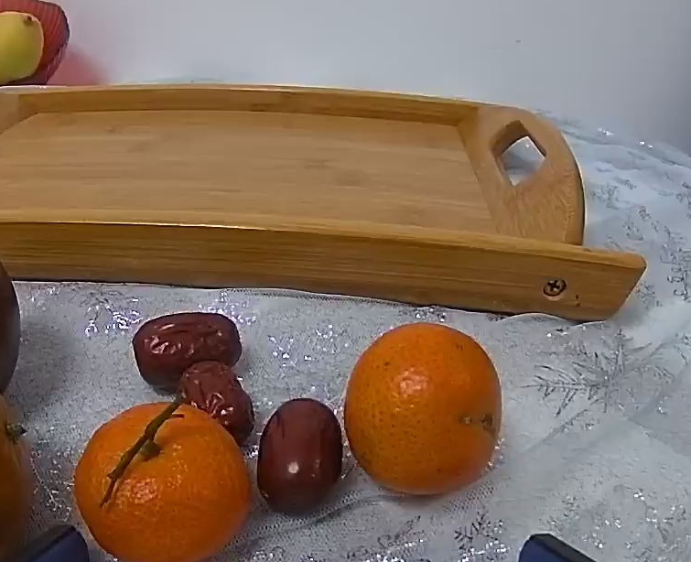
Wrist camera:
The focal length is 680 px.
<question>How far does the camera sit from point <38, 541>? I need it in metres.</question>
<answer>around 0.111 metres</answer>
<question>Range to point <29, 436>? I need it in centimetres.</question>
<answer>around 17.2 centimetres</answer>
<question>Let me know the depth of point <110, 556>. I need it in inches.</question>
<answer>around 5.5 inches</answer>
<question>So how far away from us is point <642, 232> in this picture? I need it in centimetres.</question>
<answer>around 32.7 centimetres</answer>
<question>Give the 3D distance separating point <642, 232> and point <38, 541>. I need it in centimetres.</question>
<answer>around 30.9 centimetres</answer>
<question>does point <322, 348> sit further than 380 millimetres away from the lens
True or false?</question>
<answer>false</answer>
